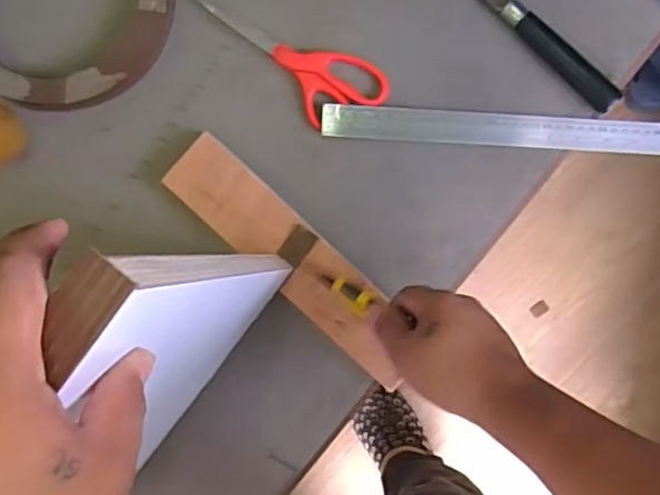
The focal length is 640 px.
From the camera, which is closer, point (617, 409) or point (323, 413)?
point (323, 413)

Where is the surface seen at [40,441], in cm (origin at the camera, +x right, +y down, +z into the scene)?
(-9.2, 6.3, 20.8)

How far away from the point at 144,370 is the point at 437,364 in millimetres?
204

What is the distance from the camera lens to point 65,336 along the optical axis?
0.23 m

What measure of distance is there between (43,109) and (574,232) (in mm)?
852

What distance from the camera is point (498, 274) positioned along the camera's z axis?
111.7 cm

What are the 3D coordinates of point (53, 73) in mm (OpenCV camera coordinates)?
(-239, -150, 582)

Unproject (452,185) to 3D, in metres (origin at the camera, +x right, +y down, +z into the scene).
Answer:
(0.110, -0.054, 0.565)

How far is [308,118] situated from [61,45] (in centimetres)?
22.3

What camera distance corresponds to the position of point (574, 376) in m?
1.09

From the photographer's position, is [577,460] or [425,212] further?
[425,212]

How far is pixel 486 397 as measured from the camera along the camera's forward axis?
0.40 m

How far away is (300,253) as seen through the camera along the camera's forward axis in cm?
55.9

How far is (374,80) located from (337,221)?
5.04 inches

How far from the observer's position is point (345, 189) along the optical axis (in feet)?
1.90

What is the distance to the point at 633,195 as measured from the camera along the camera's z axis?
1.06 metres

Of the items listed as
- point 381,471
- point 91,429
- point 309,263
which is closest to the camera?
point 91,429

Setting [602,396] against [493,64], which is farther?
[602,396]

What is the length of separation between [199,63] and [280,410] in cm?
32.1

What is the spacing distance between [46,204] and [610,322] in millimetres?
941

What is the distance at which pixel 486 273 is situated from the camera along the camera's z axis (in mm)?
1115

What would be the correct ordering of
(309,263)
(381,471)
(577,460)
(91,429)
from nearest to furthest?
(91,429), (577,460), (309,263), (381,471)

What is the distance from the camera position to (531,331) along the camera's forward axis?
113.1 centimetres
